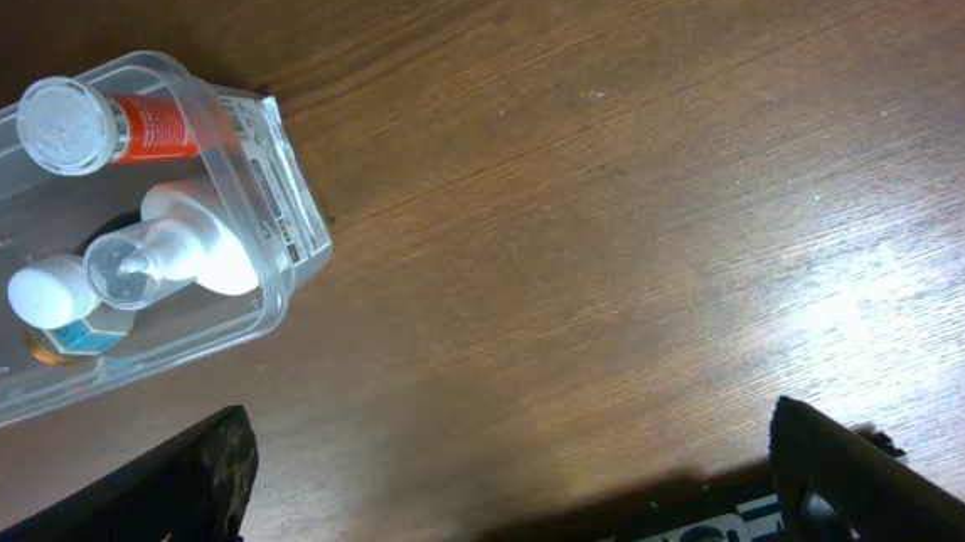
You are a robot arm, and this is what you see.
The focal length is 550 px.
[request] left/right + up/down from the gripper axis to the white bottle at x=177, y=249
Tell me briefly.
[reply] It's 0.127 m left and 0.024 m down.
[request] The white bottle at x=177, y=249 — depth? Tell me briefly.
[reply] Roughly 0.218 m.
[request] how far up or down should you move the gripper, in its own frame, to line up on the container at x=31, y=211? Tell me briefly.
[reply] Go 0.061 m down.
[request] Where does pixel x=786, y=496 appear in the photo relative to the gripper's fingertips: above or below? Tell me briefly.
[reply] In the photo, pixel x=786, y=496 is below the gripper's fingertips.
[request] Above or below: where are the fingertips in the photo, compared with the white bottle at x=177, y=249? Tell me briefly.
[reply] In the photo, the fingertips are below the white bottle at x=177, y=249.
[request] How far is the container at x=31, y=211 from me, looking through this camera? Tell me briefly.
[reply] I'd say 0.357 m.
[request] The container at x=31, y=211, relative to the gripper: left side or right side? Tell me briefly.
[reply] Left, that's it.
